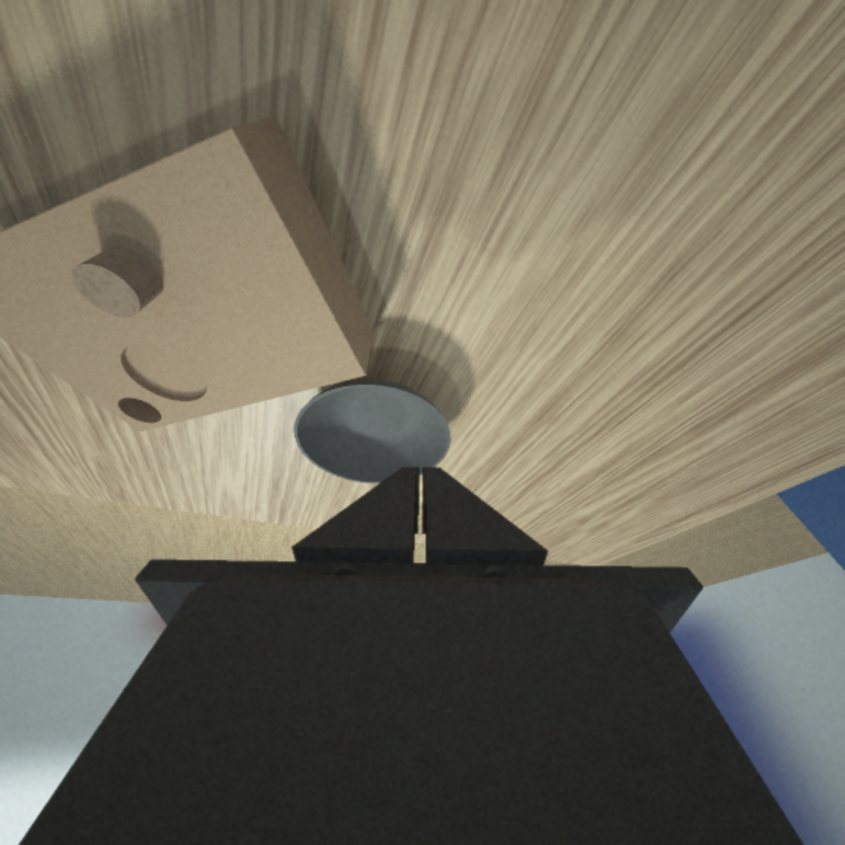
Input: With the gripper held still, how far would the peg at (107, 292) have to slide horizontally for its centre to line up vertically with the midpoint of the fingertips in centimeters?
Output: 14.8
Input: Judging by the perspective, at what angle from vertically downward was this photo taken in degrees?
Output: 48
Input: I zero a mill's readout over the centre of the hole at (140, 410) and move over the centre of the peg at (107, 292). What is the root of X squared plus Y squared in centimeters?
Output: 11.4
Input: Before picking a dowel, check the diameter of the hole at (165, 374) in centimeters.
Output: 4.8
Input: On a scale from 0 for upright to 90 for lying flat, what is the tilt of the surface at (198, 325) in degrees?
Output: 90
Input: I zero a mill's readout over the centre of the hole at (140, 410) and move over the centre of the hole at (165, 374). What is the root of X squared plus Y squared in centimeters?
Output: 5.0
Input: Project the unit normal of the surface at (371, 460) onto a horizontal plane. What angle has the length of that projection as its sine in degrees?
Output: 50
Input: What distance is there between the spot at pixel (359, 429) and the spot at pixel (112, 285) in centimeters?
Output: 21.3
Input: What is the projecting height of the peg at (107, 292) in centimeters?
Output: 2.1
